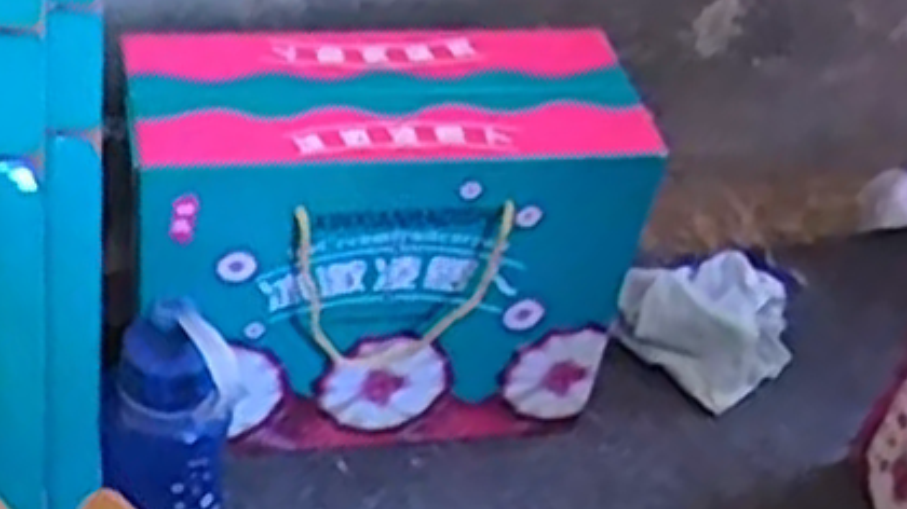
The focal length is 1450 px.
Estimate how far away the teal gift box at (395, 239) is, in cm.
102.0
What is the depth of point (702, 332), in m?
1.144
